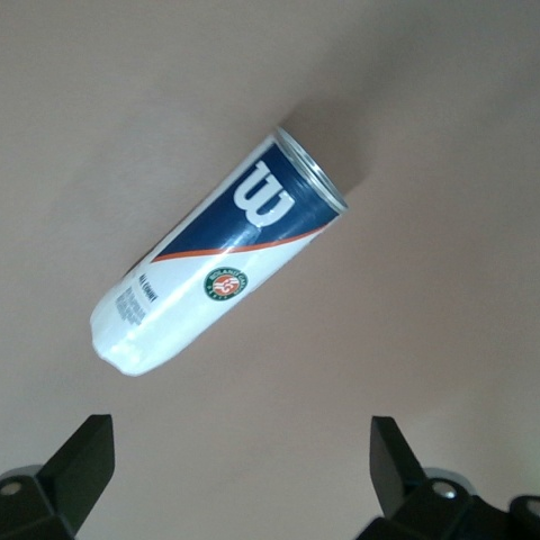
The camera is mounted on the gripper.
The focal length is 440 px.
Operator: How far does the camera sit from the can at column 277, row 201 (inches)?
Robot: 10.7 inches
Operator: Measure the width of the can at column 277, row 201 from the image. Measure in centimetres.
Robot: 6.8 centimetres
